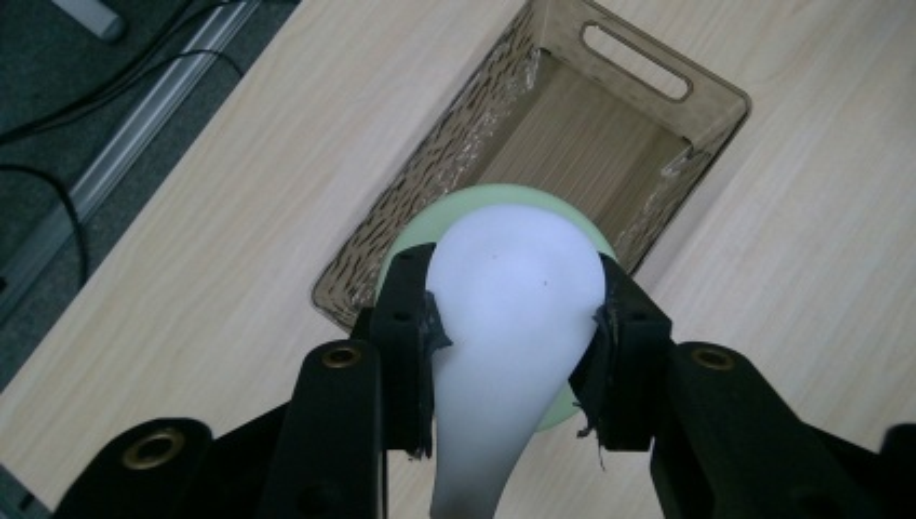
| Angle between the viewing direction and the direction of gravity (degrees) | 8 degrees |
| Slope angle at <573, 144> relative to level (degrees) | 0 degrees |
